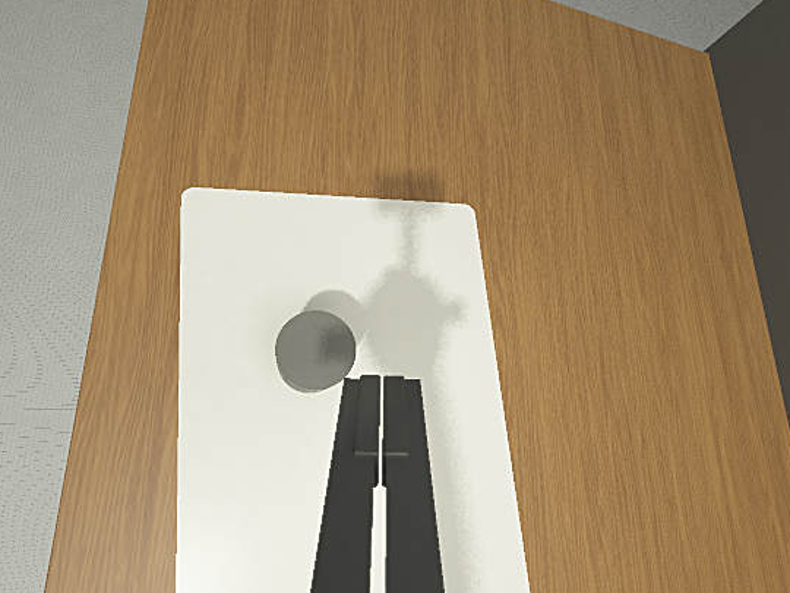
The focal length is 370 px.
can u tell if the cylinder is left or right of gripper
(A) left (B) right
(A)
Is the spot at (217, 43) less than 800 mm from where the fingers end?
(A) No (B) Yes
(B)
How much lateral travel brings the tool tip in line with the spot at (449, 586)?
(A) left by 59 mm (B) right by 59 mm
(B)
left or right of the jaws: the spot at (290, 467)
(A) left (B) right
(A)
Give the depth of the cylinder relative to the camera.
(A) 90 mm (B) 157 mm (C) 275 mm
(C)
